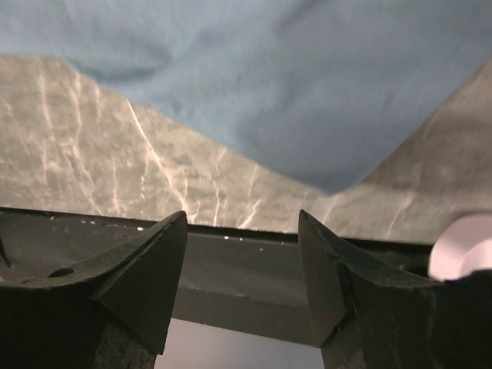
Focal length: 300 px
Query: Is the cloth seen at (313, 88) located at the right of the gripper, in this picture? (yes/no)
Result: Yes
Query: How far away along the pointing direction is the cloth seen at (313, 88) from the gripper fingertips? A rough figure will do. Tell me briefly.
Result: The approach-axis offset between the TCP and the cloth seen at (313, 88) is 5 cm.
